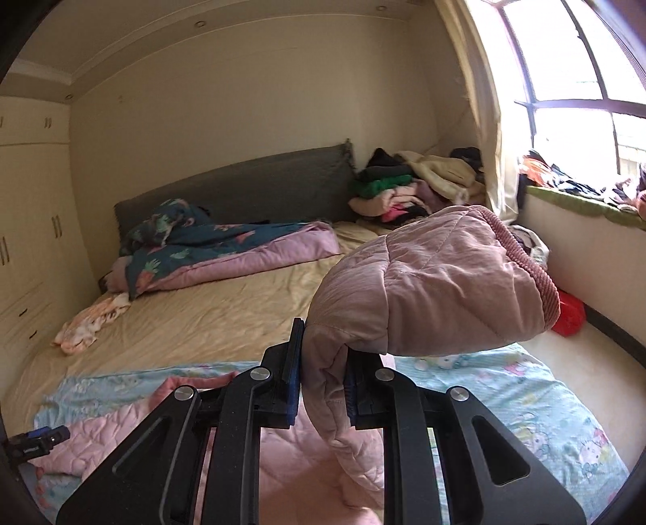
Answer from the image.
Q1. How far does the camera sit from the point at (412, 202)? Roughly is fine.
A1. Roughly 56 inches.

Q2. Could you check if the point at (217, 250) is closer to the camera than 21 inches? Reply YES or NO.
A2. NO.

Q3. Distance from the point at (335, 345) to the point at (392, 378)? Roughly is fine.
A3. Roughly 1 inch.

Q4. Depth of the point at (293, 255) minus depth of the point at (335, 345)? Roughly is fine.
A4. Roughly 42 inches.

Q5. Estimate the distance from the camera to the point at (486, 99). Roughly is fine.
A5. Roughly 40 inches.

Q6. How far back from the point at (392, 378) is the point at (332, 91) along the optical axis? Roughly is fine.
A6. Roughly 68 inches.

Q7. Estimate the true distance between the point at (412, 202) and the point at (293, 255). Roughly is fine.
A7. Roughly 32 inches.

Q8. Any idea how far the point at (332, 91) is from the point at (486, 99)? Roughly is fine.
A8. Roughly 52 inches.

